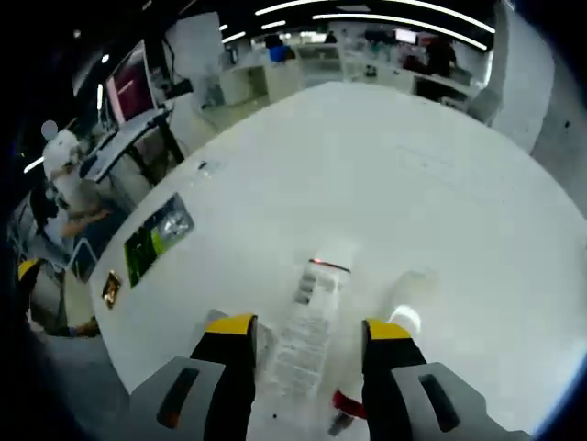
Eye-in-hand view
The green packet at <151, 241> from the spot at <296, 85>, distance?
[A] 1.430 m
[B] 2.505 m
Answer: [B]
What is the direct line distance between the spot at <159, 333> and the spot at <339, 129>?
[A] 1.039 m
[B] 2.260 m
[C] 0.477 m
Answer: [C]
Can you tell how far the green packet at <151, 241> is from the camera?
[A] 0.140 m
[B] 0.082 m
[C] 0.240 m
Answer: [C]
How far is the spot at <159, 333> from where the picture was taken?
[A] 0.160 m
[B] 0.279 m
Answer: [A]
Estimate, in the real 3D scene, the distance from the spot at <345, 312> to the spot at <410, 356>.
[A] 0.107 m
[B] 0.182 m
[C] 0.062 m
Answer: [A]
Tell me the distance from the viewpoint to the spot at <296, 85>.
[A] 0.888 m
[B] 1.318 m
[C] 1.957 m
Answer: [C]
Estimate depth: the spot at <359, 270>.
[A] 0.193 m
[B] 0.107 m
Answer: [A]
